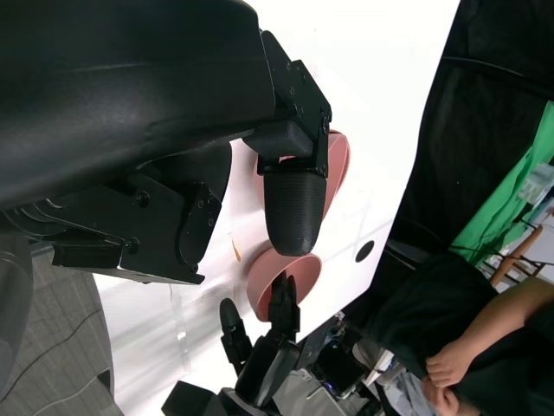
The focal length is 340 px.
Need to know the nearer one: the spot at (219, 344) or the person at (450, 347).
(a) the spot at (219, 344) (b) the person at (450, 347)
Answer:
(a)
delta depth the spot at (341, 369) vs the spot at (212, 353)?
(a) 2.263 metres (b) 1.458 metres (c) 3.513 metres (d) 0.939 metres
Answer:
(b)
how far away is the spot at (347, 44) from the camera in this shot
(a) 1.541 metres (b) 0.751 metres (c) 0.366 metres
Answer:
(c)
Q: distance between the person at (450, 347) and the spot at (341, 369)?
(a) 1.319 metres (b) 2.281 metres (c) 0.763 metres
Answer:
(a)
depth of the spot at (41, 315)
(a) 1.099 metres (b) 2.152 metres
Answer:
(a)
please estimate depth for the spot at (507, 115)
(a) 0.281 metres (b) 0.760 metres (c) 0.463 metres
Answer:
(b)
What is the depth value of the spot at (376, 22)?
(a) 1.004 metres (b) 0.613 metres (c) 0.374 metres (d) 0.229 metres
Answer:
(c)
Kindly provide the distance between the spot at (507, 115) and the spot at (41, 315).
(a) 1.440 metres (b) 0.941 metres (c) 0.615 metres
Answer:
(a)
